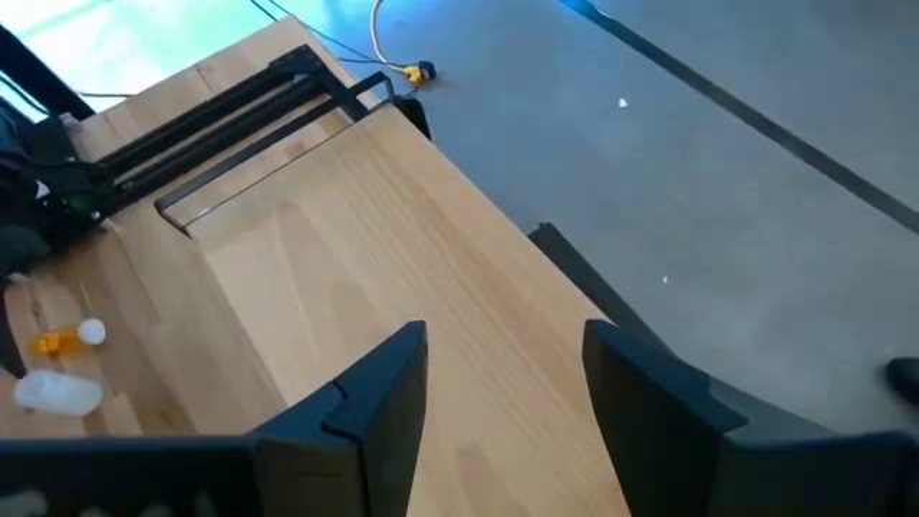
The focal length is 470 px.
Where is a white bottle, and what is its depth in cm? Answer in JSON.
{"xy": [55, 392], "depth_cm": 40.8}
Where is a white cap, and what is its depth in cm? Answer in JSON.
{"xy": [91, 331], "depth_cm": 47.1}
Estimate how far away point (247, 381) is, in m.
0.451
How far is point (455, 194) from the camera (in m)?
0.358
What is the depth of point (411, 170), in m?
0.372
